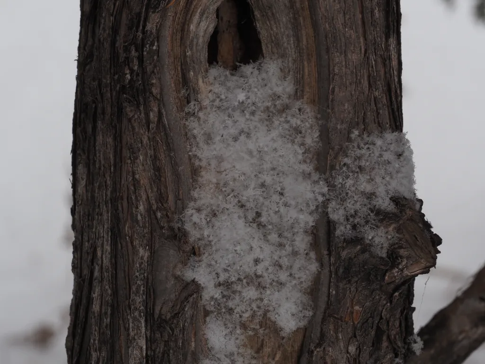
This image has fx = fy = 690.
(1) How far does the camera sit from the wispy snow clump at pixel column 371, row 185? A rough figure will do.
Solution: roughly 434 mm
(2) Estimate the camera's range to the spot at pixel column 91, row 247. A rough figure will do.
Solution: roughly 462 mm
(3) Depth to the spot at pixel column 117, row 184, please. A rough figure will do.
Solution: roughly 439 mm
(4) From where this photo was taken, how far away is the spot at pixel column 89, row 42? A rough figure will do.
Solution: roughly 451 mm
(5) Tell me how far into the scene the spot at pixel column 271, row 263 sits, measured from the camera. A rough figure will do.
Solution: roughly 438 mm
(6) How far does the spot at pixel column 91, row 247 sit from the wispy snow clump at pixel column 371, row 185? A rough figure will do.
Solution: roughly 189 mm
